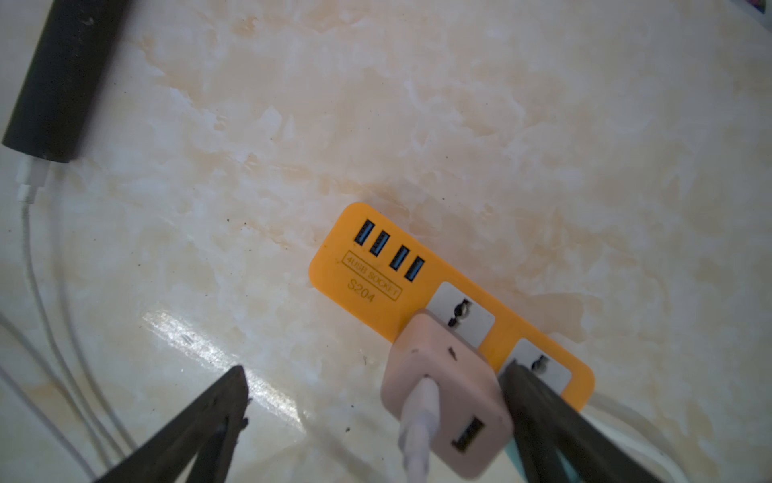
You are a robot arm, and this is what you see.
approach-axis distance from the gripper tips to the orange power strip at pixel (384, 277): 4.7 centimeters
